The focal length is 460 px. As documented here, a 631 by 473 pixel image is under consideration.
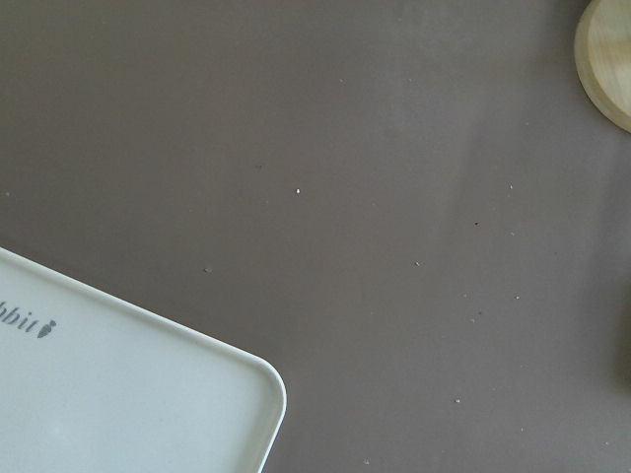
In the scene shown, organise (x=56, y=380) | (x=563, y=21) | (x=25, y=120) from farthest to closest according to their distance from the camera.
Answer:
(x=563, y=21), (x=25, y=120), (x=56, y=380)

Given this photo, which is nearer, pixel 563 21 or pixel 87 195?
pixel 87 195

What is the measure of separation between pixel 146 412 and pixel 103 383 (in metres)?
0.040

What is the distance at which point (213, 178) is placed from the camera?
1.231ft

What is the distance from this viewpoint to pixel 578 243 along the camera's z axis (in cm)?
37.9

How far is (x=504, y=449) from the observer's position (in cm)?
35.7

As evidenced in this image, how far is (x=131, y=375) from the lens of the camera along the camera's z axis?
0.352m

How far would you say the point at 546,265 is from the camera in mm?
376

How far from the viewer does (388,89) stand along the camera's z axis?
1.278 ft

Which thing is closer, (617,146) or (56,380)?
(56,380)

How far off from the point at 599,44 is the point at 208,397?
17.17 inches

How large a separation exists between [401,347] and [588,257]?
173 mm

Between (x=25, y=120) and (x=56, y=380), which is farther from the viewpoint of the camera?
(x=25, y=120)

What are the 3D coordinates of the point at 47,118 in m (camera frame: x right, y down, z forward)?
(-0.223, -0.096, 0.376)

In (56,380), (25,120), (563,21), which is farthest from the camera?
(563,21)

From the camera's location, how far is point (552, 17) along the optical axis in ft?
1.322

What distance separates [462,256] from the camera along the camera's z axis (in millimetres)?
374

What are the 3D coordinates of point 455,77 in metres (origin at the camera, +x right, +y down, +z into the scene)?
(0.119, -0.136, 0.393)

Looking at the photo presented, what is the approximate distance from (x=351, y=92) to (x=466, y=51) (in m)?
0.108

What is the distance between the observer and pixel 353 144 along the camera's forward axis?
383mm

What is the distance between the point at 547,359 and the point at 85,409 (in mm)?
365

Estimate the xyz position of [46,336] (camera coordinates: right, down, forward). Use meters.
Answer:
(-0.210, 0.079, 0.353)

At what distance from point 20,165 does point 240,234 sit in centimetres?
18.8
